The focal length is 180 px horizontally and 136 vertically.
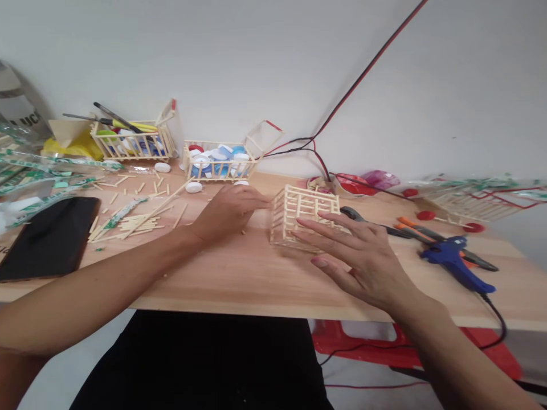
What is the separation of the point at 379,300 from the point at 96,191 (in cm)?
45.7

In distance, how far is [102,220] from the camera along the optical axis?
0.767 ft

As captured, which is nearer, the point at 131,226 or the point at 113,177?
the point at 131,226

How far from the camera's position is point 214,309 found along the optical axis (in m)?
0.219

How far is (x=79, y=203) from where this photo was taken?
0.756 ft

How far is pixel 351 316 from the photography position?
0.291m

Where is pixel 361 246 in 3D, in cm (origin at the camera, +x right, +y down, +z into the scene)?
(9.6, 6.3, 23.8)

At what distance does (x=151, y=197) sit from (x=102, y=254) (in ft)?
0.475

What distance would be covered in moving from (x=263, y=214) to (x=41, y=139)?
1.616 feet

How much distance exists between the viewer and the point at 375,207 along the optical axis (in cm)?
54.6

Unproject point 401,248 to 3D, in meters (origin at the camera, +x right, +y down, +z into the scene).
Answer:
(0.256, 0.122, 0.456)

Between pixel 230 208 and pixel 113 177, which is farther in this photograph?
pixel 113 177

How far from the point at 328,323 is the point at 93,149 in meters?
1.148

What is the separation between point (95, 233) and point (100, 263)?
0.099 m

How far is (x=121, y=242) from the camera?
224mm

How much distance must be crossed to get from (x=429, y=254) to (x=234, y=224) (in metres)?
0.413

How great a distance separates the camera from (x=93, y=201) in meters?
0.242

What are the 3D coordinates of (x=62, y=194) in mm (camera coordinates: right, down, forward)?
(-329, -23, 213)

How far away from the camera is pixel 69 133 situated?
0.227m

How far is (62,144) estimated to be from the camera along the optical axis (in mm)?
228

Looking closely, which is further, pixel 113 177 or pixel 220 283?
pixel 113 177
